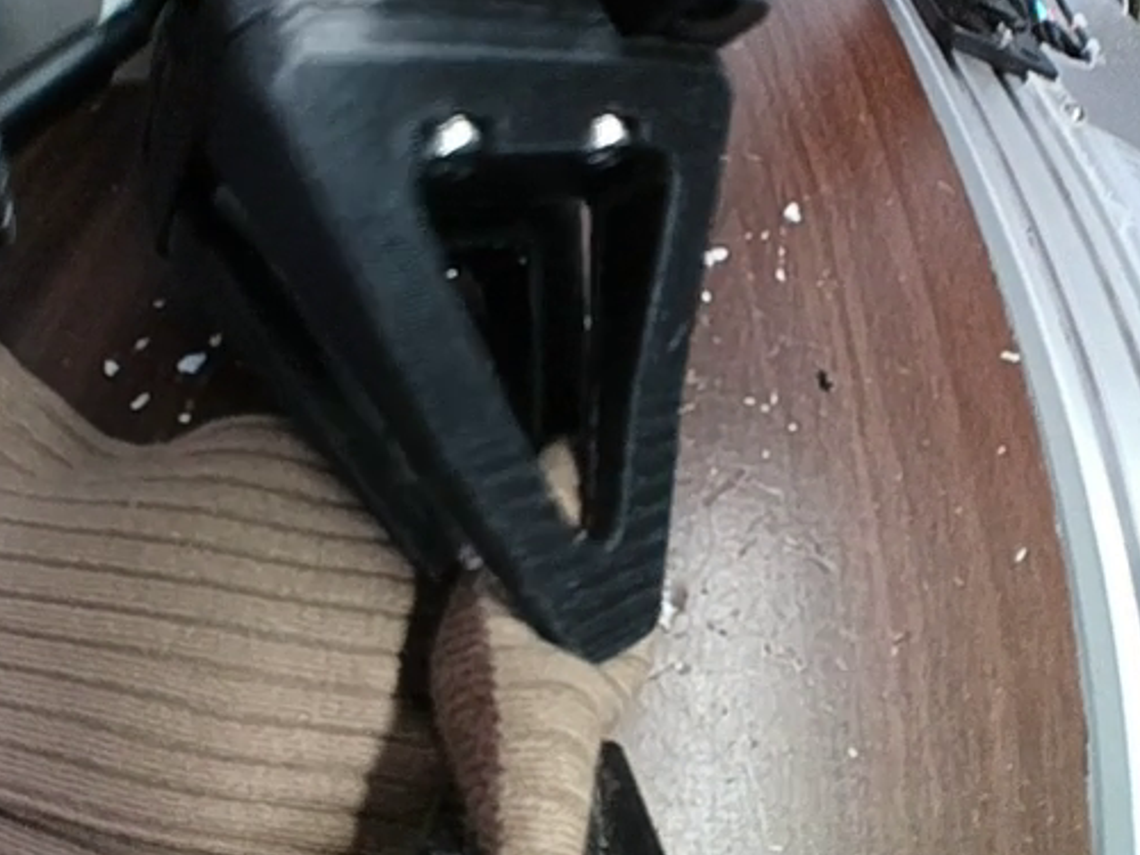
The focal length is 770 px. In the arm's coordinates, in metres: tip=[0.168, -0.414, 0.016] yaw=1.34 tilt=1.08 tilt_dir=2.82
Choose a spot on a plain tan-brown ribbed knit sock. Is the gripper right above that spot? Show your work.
Plain tan-brown ribbed knit sock: at (85, 657)
Going straight down, the gripper lands at: (526, 781)
Offset right in the image ~ -0.065 m
Offset up in the image ~ 0.009 m
Image right, in the arm's axes = (cos(yaw), sin(yaw)) = (cos(1.34), sin(1.34)) = (0.229, 0.973)
Image up, in the arm's axes = (-sin(yaw), cos(yaw)) = (-0.973, 0.229)
Move = offset right * image right + offset up * image up = -0.065 * (0.229, 0.973) + 0.009 * (-0.973, 0.229) = (-0.024, -0.061) m
Target = tip + move = (0.168, -0.414) + (-0.024, -0.061) = (0.144, -0.475) m
Distance to move = sqrt((-0.024)**2 + (-0.061)**2) = 0.066 m
Lined up (within 0.02 m)? 0.066 >= 0.02, so no
